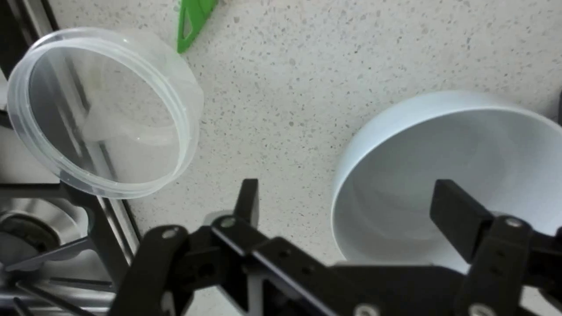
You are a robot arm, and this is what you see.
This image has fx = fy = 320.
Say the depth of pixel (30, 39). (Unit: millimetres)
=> It's roughly 227mm from the lens.
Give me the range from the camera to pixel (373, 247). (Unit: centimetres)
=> It's about 28.8cm away.
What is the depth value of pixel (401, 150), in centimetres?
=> That's 27.9cm.
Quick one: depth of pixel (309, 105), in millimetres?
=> Its depth is about 267mm.
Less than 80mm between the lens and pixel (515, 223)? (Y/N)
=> N
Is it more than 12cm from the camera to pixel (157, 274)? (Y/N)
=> N
